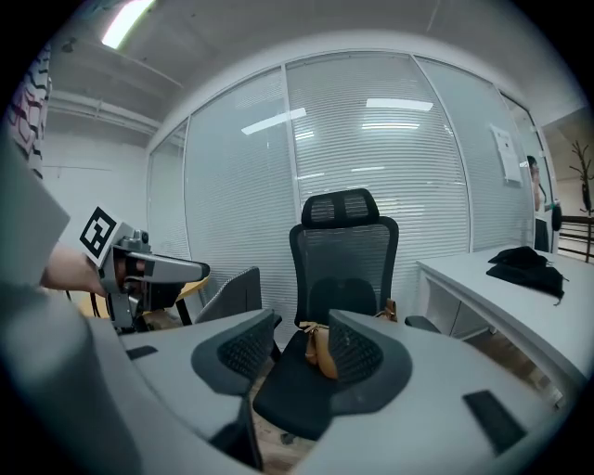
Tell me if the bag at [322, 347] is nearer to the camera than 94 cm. yes
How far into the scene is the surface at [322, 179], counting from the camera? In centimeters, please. 76.1
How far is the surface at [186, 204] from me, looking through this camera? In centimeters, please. 108.0
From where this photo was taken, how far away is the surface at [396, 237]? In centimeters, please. 54.9
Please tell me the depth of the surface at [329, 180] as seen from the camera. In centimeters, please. 75.1
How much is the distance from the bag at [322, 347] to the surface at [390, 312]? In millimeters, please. 252
